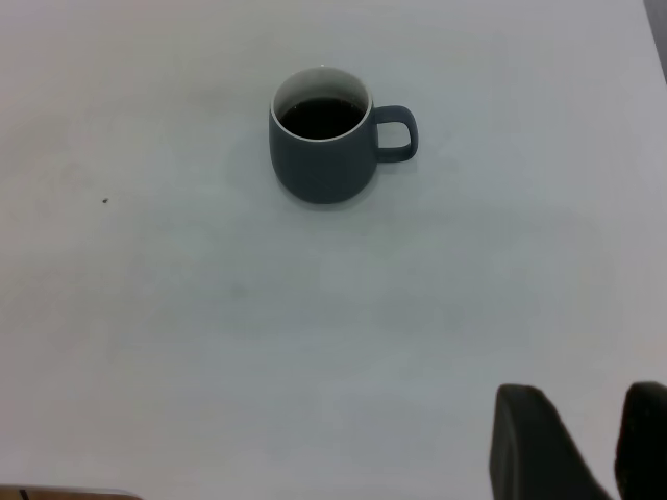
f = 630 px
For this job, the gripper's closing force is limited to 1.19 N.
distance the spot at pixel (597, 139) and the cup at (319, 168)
The spot at pixel (597, 139) and the cup at (319, 168) are 28.9 centimeters apart.
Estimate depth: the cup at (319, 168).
By my estimate, the cup at (319, 168) is 51.8 centimeters from the camera.
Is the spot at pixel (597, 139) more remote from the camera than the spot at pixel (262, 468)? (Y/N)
Y
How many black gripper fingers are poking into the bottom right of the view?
Two fingers
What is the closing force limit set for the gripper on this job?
1.19 N
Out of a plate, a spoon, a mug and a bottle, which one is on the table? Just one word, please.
Mug
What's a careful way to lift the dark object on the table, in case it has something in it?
Keep it upright and level
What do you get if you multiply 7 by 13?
It's 91
